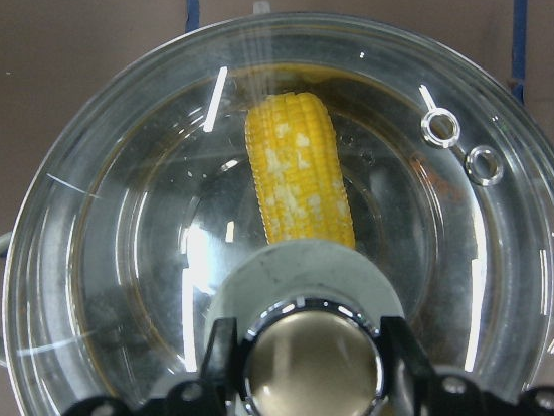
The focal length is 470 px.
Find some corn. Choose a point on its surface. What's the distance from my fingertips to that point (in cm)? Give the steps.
Where the fingertips would meet: at (307, 342), depth ~ 16.0 cm
Corn: at (290, 136), depth ~ 24.6 cm
Ahead = object depth - fingertip depth = 24.6 - 16.0 = 8.6 cm
Right of the fingertips ~ -0.3 cm
Down from the fingertips ~ -7.8 cm
Straight-line distance = sqrt(ahead**2 + right**2 + down**2) = sqrt(8.6**2 + (-0.3)**2 + (-7.8)**2) = 11.6 cm
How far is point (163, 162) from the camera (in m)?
0.260
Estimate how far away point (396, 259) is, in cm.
29.0
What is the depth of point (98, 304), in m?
0.232
